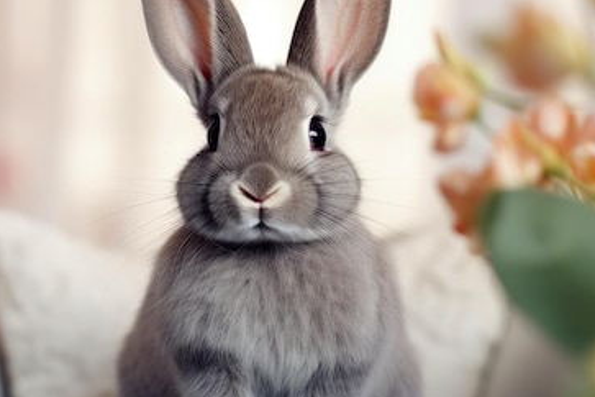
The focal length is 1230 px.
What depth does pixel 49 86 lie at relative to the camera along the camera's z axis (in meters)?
3.21

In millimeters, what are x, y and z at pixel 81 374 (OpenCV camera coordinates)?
(-245, 199, 1399)

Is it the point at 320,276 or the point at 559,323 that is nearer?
the point at 559,323

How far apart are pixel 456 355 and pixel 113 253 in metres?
0.46

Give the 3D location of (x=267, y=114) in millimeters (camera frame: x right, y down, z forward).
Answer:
(-21, -59, 861)

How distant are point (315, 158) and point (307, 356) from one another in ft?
0.46

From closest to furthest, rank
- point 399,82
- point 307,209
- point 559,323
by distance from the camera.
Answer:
point 559,323, point 307,209, point 399,82

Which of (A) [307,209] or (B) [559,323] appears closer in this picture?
(B) [559,323]

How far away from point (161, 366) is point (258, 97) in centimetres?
23

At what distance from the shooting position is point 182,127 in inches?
121

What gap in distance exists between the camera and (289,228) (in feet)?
2.78

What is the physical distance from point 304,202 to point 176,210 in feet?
0.40

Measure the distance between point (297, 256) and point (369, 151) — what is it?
6.57ft

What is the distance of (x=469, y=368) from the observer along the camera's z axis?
4.75 feet

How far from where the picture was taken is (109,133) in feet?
10.4

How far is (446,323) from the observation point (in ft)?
4.80

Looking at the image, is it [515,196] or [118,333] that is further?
[118,333]

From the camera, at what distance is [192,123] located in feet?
9.97

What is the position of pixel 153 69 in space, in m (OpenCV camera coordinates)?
(-0.37, -0.33, 3.11)

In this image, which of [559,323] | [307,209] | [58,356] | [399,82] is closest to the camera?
[559,323]

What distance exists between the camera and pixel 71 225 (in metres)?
3.17

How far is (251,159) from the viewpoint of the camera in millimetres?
851

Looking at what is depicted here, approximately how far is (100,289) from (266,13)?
1642 mm
